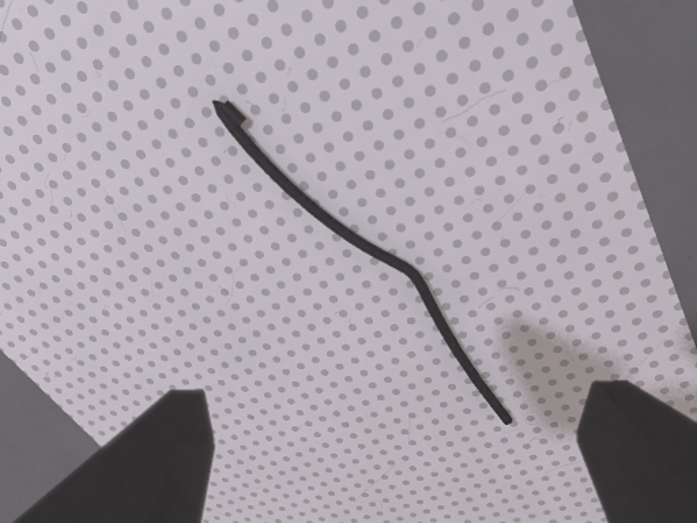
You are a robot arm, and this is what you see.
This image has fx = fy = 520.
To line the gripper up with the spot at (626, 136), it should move 9.2 cm right and 1.7 cm up.
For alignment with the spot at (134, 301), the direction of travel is left.
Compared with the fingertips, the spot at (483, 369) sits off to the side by 5.5 cm right.
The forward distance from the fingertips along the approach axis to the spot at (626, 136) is 11.0 cm.
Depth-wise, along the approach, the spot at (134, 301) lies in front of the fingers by 13.2 cm.
